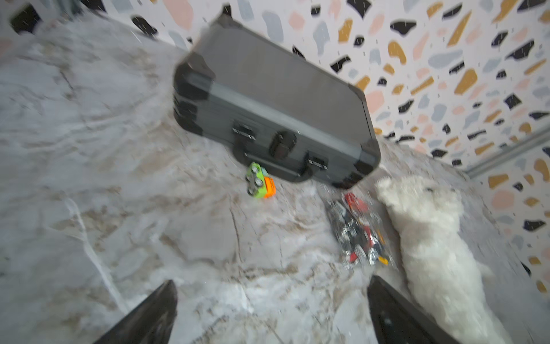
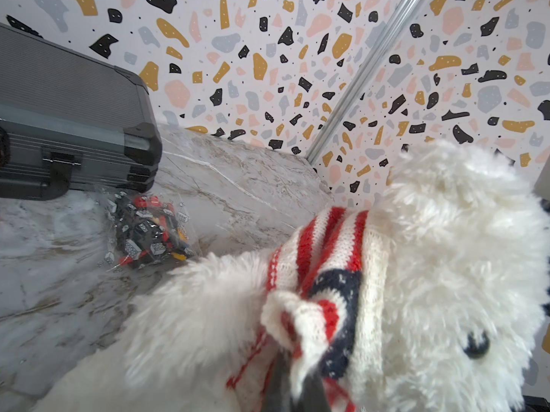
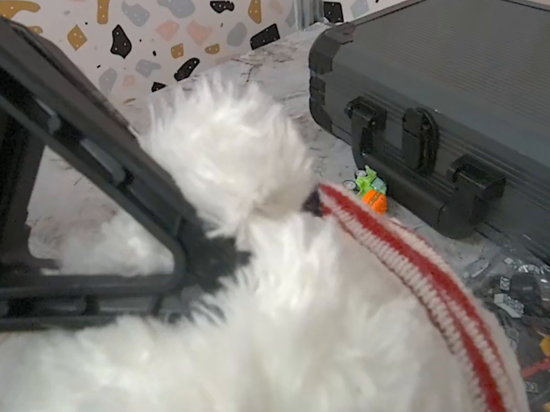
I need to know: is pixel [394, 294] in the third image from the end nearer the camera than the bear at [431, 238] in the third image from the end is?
yes

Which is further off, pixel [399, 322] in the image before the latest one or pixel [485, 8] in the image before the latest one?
pixel [485, 8] in the image before the latest one

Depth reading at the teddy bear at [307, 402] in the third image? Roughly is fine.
9 cm

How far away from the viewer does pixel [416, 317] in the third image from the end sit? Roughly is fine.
7 cm

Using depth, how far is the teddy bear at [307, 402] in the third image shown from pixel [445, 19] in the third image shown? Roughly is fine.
54 cm

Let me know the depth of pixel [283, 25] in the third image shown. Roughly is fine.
90 cm

